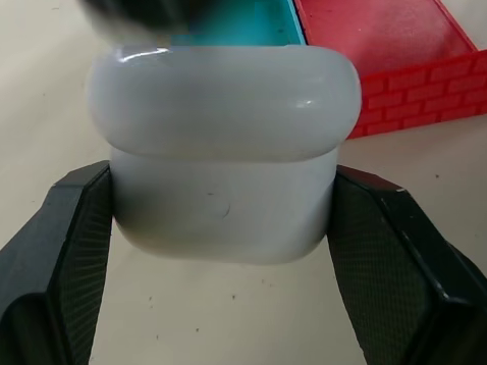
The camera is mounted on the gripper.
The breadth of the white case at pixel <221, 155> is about 5.0 cm.
